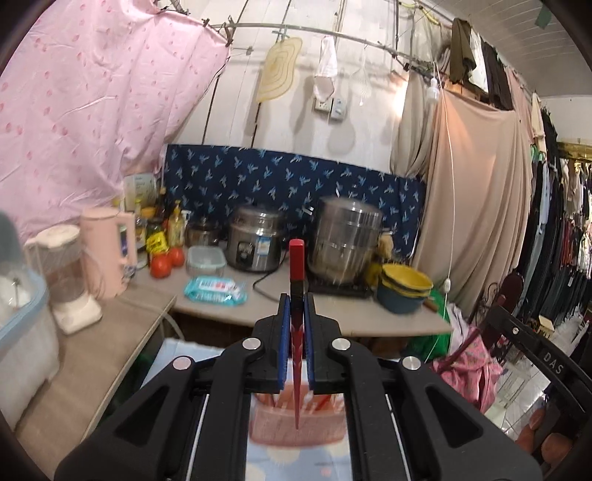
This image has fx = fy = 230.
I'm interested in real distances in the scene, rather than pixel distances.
[INFO] range the point at (125,312) to the point at (281,172): 90.4 cm
[INFO] range the point at (159,319) to the point at (324,355): 58.5 cm
[INFO] range the point at (323,244) to the point at (132,259): 66.2 cm
[INFO] depth of the point at (125,312): 46.0 cm
[INFO] the point at (323,244) range from camera: 85.9 cm
[INFO] measured depth of the point at (420,184): 112.7 cm
[INFO] depth of the point at (324,355): 7.3 cm
[INFO] camera depth of the point at (159,319): 49.3 cm
